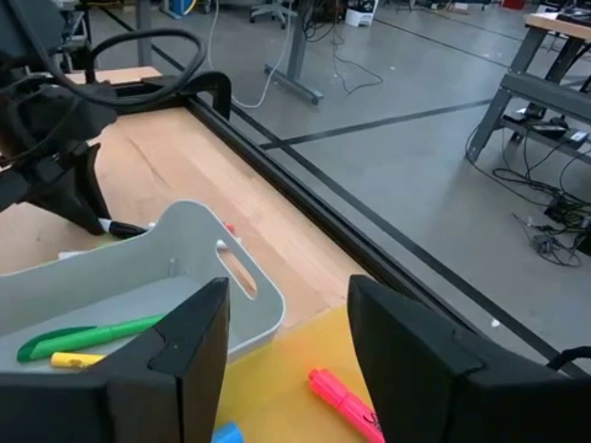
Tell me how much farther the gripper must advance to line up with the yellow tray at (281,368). The approach-axis offset between the TCP and the yellow tray at (281,368) is 4.5 in.
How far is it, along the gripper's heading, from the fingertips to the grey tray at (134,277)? To be level with the grey tray at (134,277), the gripper must still advance 7.8 in.
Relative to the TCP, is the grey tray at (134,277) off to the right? no
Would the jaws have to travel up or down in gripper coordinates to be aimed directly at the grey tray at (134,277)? In the gripper frame, pointing straight at the grey tray at (134,277) requires the gripper to move down.
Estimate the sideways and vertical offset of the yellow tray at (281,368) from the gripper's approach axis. Aligning the claw with the yellow tray at (281,368) in the end effector's frame takes 0.5 in to the right and 4.9 in down.
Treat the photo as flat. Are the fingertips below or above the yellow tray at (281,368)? The fingertips appear above the yellow tray at (281,368) in the photo.
